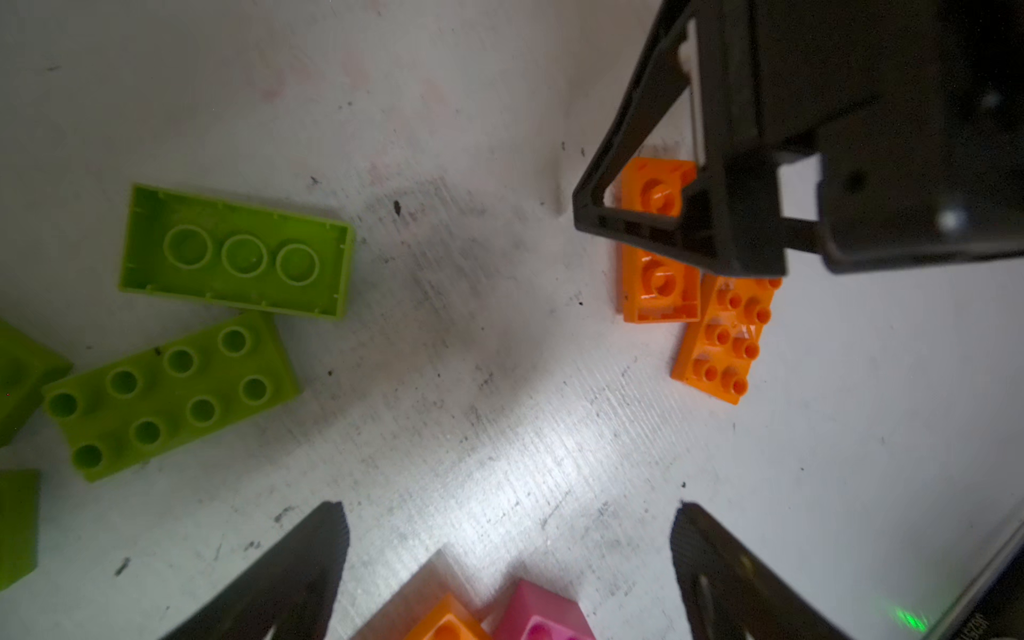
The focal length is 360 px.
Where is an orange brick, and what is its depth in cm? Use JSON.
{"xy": [720, 350], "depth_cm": 16.0}
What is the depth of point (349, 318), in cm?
13.3
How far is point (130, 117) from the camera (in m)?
0.117
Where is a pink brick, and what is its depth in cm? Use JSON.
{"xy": [542, 616], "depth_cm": 13.5}
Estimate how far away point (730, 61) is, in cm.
7.4
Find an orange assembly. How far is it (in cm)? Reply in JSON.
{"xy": [659, 281], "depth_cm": 15.2}
